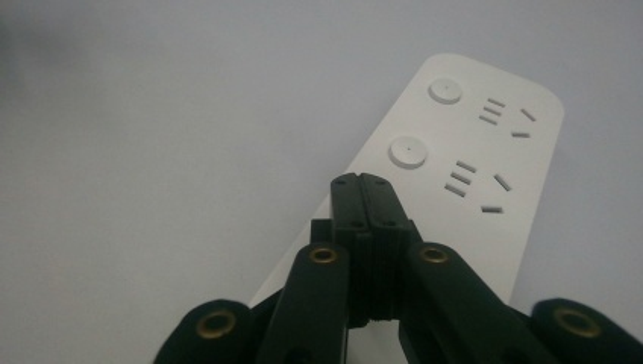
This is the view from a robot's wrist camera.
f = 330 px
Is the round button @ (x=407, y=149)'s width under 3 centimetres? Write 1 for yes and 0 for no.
1
